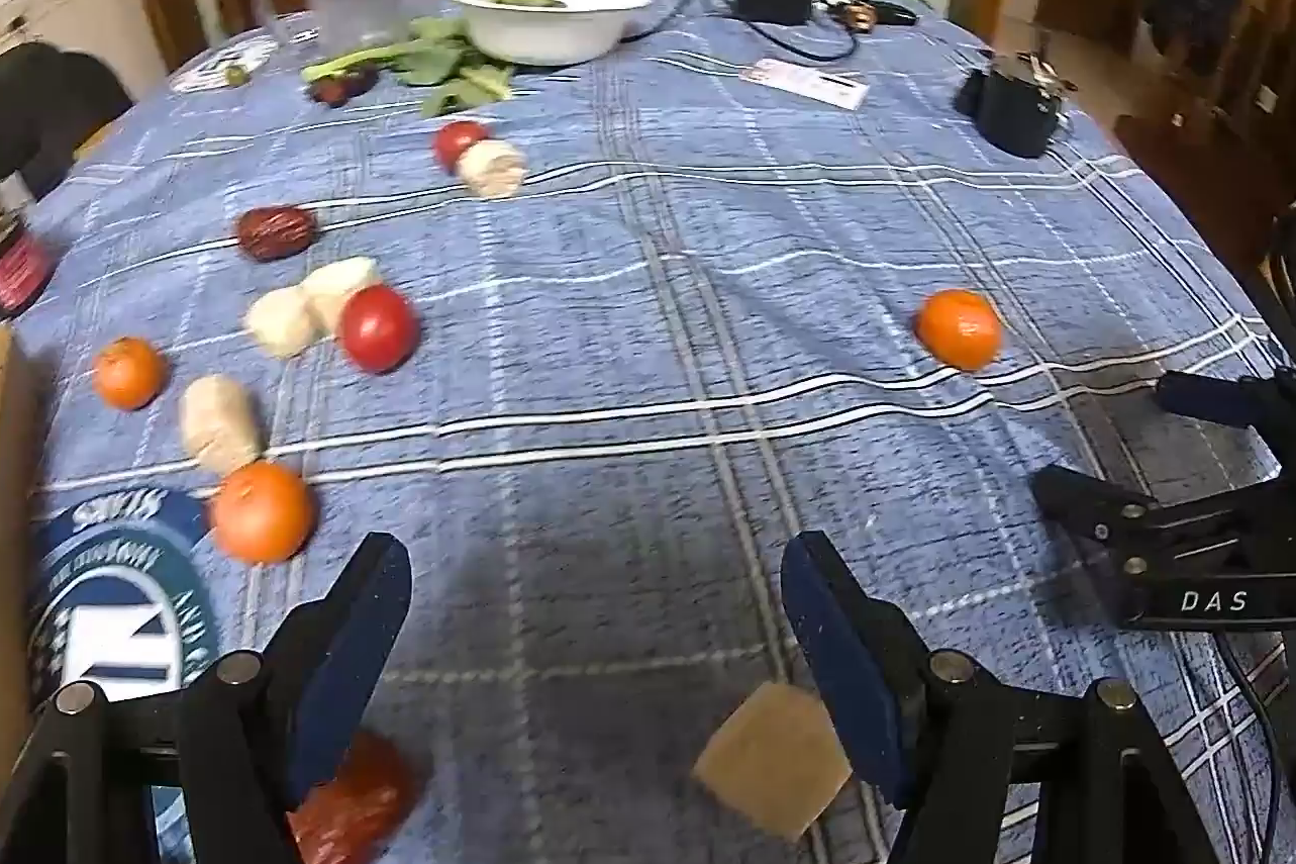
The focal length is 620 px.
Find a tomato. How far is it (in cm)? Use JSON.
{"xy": [375, 322], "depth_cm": 21.3}
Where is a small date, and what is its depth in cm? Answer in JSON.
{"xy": [269, 231], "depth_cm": 26.6}
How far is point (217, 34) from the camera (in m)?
1.172
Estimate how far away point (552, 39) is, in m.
0.373
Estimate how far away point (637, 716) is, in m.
0.144
